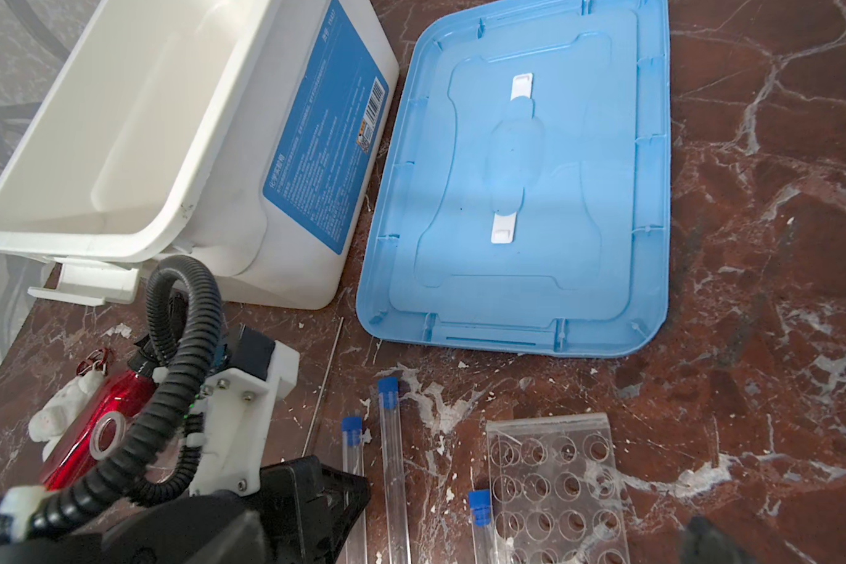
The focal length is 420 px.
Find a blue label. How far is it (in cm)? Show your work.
Pixel: (327, 140)
Edges: (301, 225), (361, 39)
Apparent size = √((361 − 301)² + (225 − 39)²) = 195 px
Physical size ≈ 17.9 cm
Distance = focal length × physical size ÷ apparent size = 420 × 17.9 ÷ 195 = 38.6 cm
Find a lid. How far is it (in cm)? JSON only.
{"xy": [520, 243], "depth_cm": 33.8}
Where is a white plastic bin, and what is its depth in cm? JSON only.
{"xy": [199, 143], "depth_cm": 24.3}
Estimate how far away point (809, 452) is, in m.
0.236
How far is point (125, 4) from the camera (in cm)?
39.2
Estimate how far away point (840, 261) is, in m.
0.261
